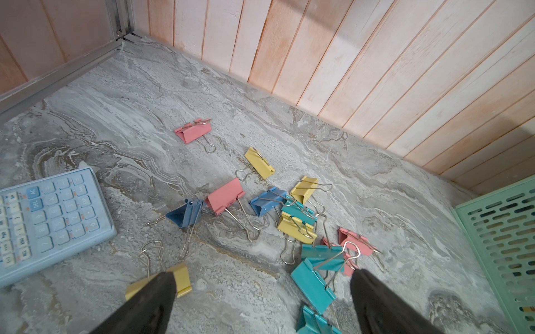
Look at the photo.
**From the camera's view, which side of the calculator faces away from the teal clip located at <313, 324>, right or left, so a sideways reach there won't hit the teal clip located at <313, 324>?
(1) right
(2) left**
2

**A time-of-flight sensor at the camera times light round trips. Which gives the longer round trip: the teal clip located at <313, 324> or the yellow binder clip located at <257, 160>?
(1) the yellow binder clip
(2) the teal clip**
1

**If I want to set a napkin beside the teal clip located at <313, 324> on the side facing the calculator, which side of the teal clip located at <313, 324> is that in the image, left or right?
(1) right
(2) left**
2

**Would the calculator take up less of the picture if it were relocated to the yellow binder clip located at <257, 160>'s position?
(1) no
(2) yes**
2

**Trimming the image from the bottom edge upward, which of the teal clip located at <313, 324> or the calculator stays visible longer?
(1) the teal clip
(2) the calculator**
2

